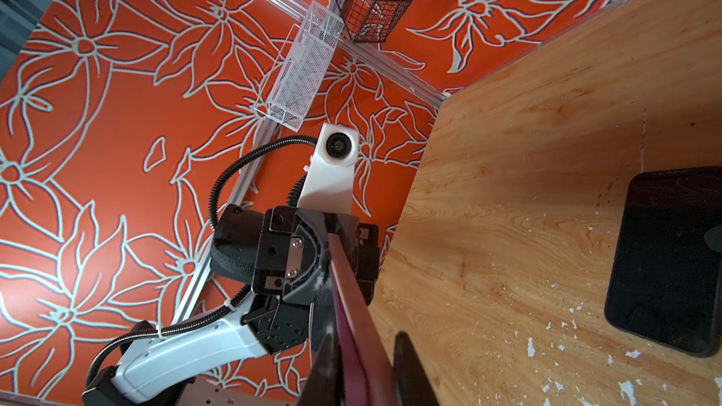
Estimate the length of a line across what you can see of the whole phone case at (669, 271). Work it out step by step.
Actual span ≈ 15.1 cm
Opposite edges: (660, 344), (682, 169)
Span in pixels = √((682 − 660)² + (344 − 169)²) = 176 px
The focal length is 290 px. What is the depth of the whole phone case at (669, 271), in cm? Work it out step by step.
Distance = focal length × actual span ÷ span in pixels = 290 × 15.1 ÷ 176 = 24.9 cm
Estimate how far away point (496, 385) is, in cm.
35.5
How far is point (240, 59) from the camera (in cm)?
74.5
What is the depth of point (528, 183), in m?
0.443
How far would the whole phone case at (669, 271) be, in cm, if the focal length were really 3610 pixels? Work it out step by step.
Distance = focal length × actual span ÷ span in pixels = 3610 × 15.1 ÷ 176 = 309.7 cm
